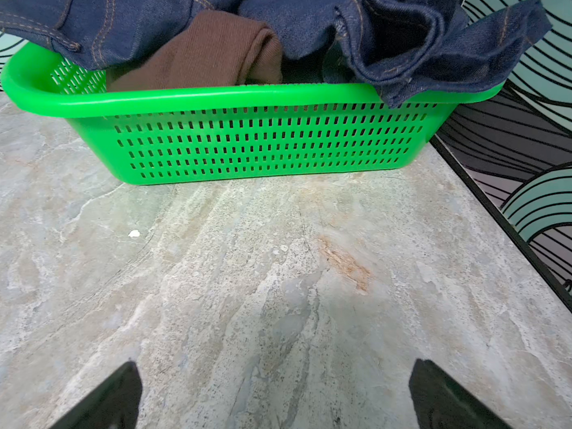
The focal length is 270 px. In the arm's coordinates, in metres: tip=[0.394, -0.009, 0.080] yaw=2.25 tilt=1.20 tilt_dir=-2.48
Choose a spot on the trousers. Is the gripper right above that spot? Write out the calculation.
Trousers: pixel (135, 16)
Spot straight below the gripper: (263, 416)
Offset right in the image ≈ -0.108 m
Offset up in the image ≈ 0.226 m
Image right, in the arm's axes = (cos(yaw), sin(yaw)) = (cos(2.25), sin(2.25)) = (-0.628, 0.778)
Image up, in the arm's axes = (-sin(yaw), cos(yaw)) = (-0.778, -0.628)
Move = offset right * image right + offset up * image up = -0.108 * (-0.628, 0.778) + 0.226 * (-0.778, -0.628) = (-0.108, -0.226) m
New position = tip + move = (0.394, -0.009) + (-0.108, -0.226) = (0.286, -0.235) m
Length of the move = sqrt((-0.108)^2 + (-0.226)^2) = 0.250 m
Lined up (within 0.02 m)? 0.250 >= 0.02, so no
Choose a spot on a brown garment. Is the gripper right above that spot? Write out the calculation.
Brown garment: pixel (211, 50)
Spot straight below the gripper: (263, 416)
Offset right in the image ≈ -0.043 m
Offset up in the image ≈ 0.187 m
Image right, in the arm's axes = (cos(yaw), sin(yaw)) = (cos(2.25), sin(2.25)) = (-0.628, 0.778)
Image up, in the arm's axes = (-sin(yaw), cos(yaw)) = (-0.778, -0.628)
Move = offset right * image right + offset up * image up = -0.043 * (-0.628, 0.778) + 0.187 * (-0.778, -0.628) = (-0.118, -0.151) m
New position = tip + move = (0.394, -0.009) + (-0.118, -0.151) = (0.276, -0.160) m
Length of the move = sqrt((-0.118)^2 + (-0.151)^2) = 0.192 m
Lined up (within 0.02 m)? 0.192 >= 0.02, so no
